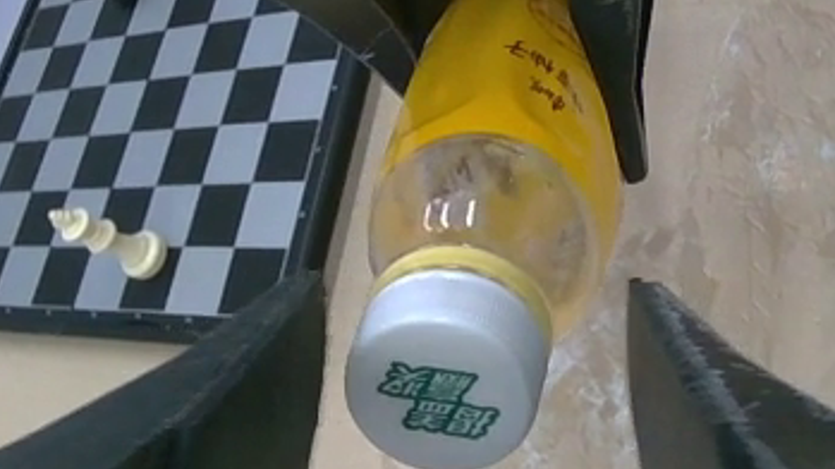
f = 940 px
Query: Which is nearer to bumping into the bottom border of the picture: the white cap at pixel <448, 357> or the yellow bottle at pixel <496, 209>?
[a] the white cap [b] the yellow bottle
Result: a
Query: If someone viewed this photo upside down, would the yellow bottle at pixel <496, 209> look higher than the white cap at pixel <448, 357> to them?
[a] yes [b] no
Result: b
